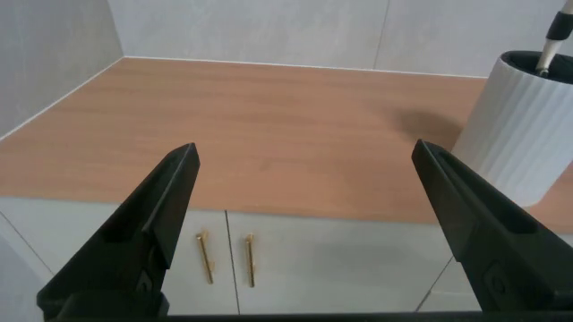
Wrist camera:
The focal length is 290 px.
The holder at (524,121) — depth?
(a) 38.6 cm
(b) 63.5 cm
a
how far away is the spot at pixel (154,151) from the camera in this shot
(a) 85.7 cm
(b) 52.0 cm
b
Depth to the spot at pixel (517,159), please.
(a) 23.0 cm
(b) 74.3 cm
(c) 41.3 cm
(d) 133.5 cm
c
